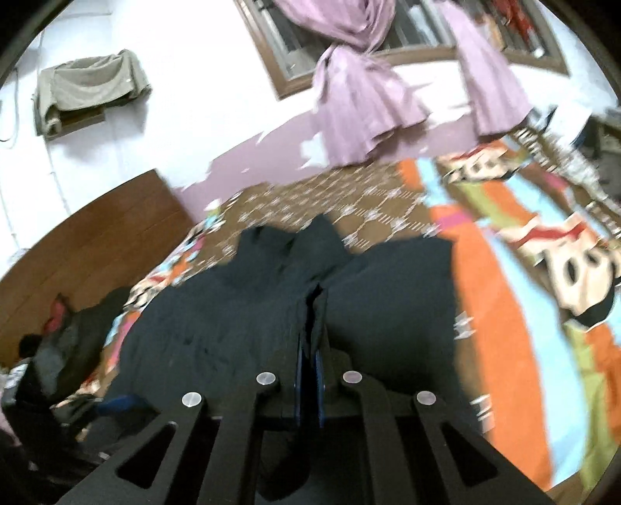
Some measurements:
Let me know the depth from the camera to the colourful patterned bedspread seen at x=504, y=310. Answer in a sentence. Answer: From where the picture was taken, the colourful patterned bedspread seen at x=504, y=310 is about 0.199 m away.
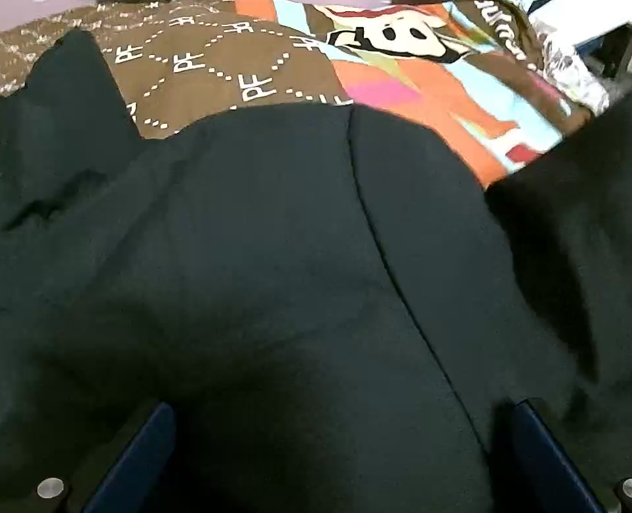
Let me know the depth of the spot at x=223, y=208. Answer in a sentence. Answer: From where the picture was taken, the spot at x=223, y=208 is about 0.144 m away.
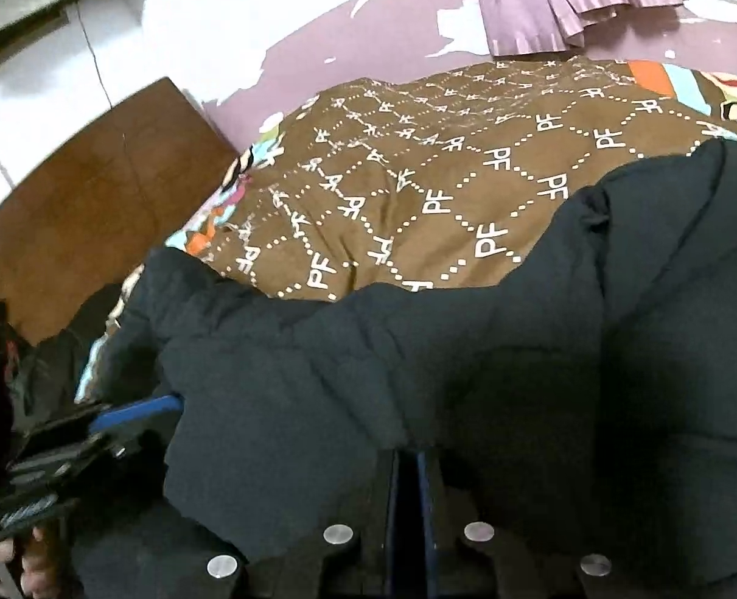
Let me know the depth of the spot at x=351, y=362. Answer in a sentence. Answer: From where the picture was taken, the spot at x=351, y=362 is about 0.137 m away.
